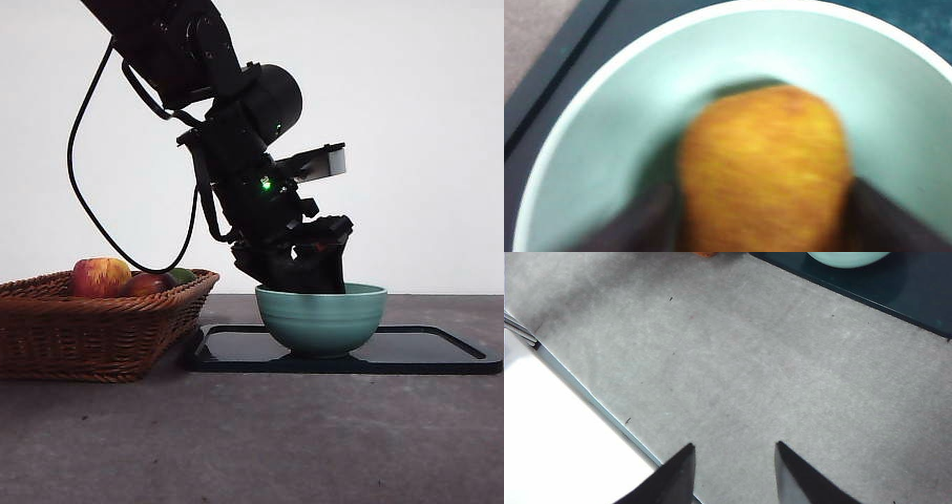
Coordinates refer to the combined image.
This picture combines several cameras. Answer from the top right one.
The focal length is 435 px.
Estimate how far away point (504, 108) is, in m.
0.17
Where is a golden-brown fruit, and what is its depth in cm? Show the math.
Pixel: (766, 145)
Edge pixels: (684, 198), (846, 202)
Size in pixels = sqrt((846 - 684)^2 + (202 - 198)^2) = 162 px
Physical size ≈ 4.1 cm
Distance from the camera = focal length * physical size / size in pixels = 435 * 4.1 / 162 = 11.0 cm
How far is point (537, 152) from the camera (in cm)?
16.2
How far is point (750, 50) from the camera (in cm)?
13.4
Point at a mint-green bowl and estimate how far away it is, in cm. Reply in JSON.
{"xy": [929, 134], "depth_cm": 12.5}
